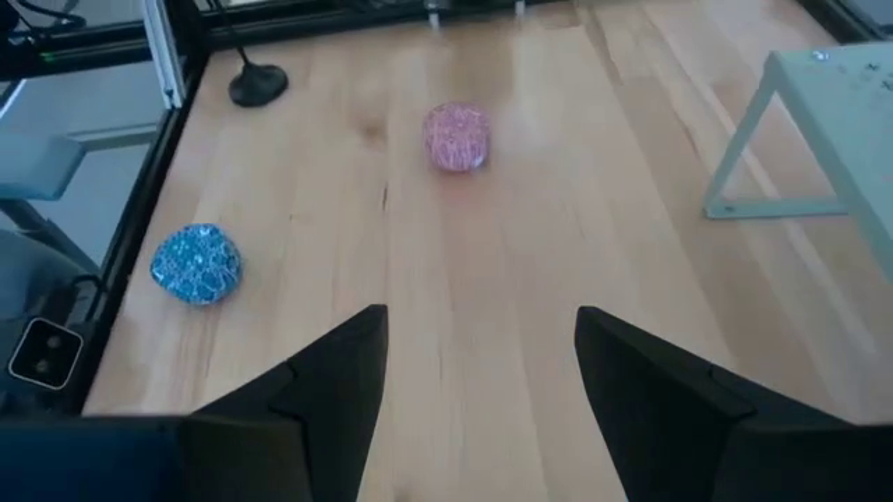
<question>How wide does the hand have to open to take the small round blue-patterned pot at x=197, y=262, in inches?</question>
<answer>2.5 inches.</answer>
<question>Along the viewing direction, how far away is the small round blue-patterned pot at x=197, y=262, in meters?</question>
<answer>0.348 meters.</answer>
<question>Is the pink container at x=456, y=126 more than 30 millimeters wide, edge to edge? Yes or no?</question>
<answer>Yes.</answer>
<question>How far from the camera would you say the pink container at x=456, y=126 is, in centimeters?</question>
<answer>40.0 centimeters.</answer>
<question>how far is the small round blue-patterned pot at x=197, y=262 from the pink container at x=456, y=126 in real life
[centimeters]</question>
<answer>24.0 centimeters.</answer>
